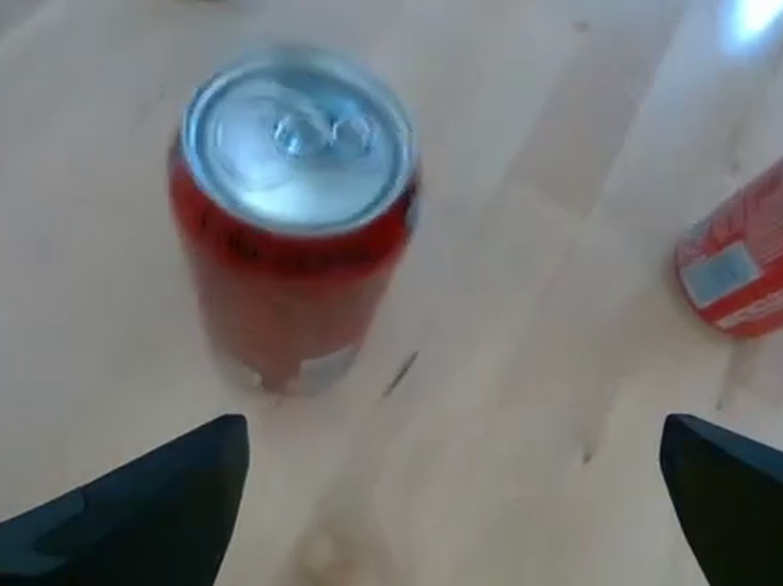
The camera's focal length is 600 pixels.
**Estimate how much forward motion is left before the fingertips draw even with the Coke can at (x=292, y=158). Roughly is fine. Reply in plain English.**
The along-axis distance from the fingertips to the Coke can at (x=292, y=158) works out to 0.04 meters.

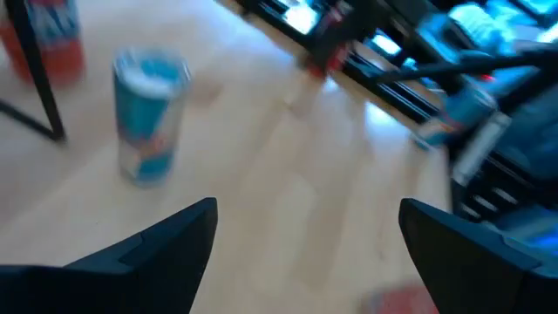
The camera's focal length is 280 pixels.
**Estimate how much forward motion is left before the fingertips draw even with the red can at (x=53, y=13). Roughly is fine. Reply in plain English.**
The along-axis distance from the fingertips to the red can at (x=53, y=13) works out to 0.18 meters.

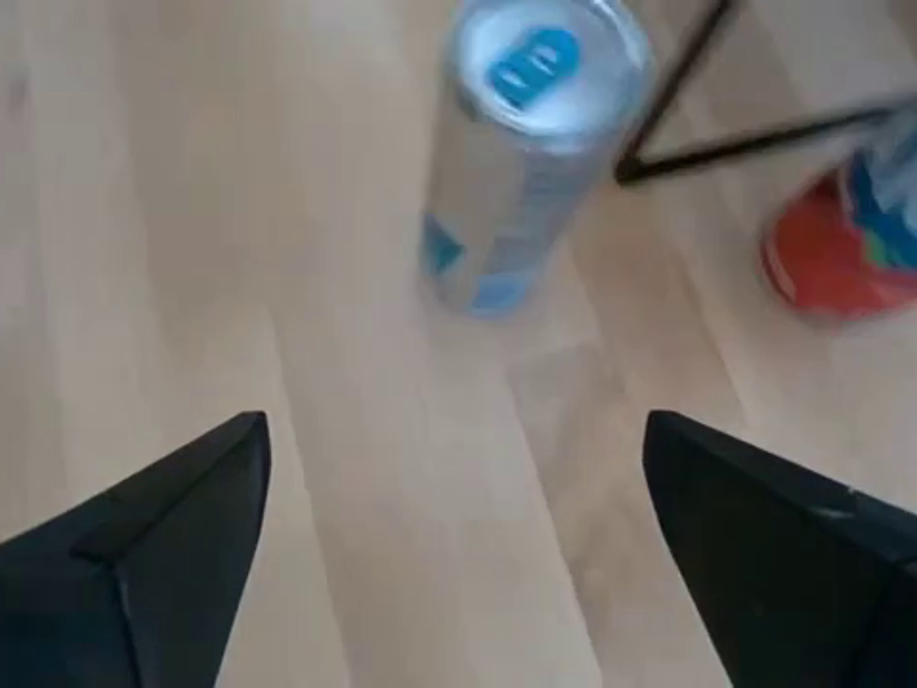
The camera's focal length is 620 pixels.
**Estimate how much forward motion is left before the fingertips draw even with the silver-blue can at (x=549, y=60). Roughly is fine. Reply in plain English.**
The along-axis distance from the fingertips to the silver-blue can at (x=549, y=60) works out to 0.07 meters.

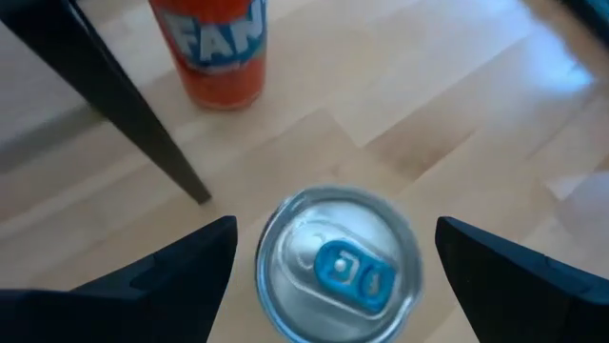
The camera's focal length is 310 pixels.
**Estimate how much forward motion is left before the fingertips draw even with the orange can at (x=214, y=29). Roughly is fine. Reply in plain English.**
The along-axis distance from the fingertips to the orange can at (x=214, y=29) works out to 0.08 meters.

